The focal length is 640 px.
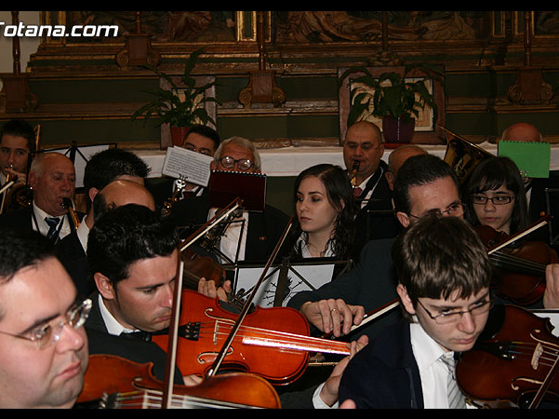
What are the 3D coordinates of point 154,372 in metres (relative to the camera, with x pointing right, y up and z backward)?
(-0.34, -0.44, -1.75)

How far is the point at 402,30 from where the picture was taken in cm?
629

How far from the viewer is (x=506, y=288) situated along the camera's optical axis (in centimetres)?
289

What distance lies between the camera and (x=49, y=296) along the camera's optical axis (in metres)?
1.43

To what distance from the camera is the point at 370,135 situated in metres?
4.72

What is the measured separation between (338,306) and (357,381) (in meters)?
0.69

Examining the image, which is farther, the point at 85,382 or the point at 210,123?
the point at 210,123

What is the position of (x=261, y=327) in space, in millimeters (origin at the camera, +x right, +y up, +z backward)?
(-70, -467, -2552)

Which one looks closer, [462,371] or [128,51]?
[462,371]

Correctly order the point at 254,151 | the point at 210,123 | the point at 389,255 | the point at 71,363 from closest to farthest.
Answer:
the point at 71,363, the point at 389,255, the point at 254,151, the point at 210,123

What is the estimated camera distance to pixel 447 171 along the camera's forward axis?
2.90 m

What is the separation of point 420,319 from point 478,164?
1.95 meters

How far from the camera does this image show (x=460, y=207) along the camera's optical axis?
2824mm

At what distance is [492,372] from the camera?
79.5 inches

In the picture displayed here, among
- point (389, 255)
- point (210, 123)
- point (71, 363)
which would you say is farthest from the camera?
point (210, 123)

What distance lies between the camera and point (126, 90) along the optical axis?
5846mm

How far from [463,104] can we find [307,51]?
1567mm

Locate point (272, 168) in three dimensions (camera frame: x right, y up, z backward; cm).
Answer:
(-6, 33, -509)

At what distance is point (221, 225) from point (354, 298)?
105 centimetres

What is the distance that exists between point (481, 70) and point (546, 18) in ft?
2.80

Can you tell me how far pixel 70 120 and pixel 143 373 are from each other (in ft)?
14.5

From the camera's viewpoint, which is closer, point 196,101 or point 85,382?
point 85,382

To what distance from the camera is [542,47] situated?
606 centimetres
